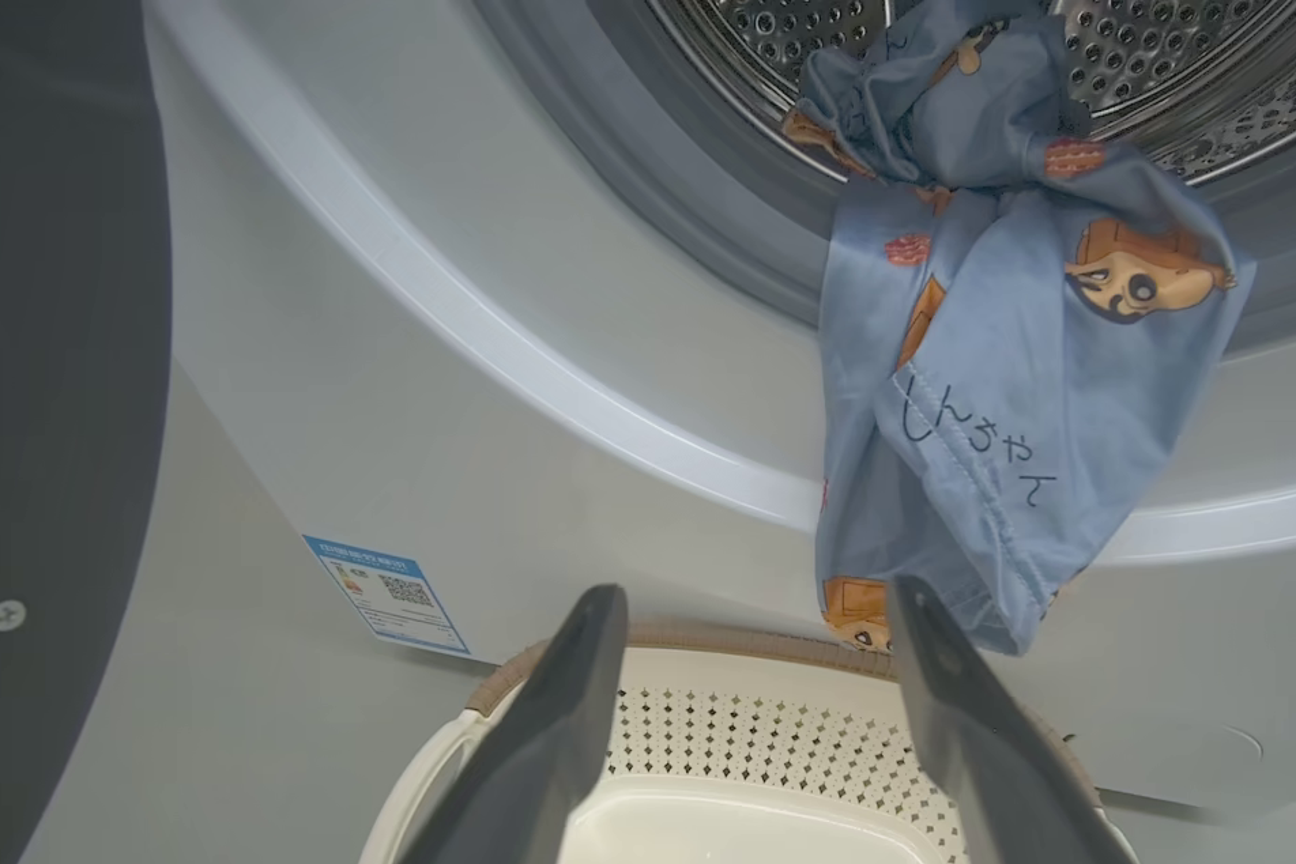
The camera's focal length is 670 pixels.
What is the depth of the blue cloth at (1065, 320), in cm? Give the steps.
Physical size ≈ 12.7 cm
Endpoints: (818, 338), (1242, 308)
Apparent size = √((1242 − 818)² + (338 − 308)²) = 425 px
Distance = focal length × physical size ÷ apparent size = 670 × 12.7 ÷ 425 = 20.0 cm
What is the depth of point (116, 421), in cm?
15.1
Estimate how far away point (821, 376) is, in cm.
23.5
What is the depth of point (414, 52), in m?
0.19
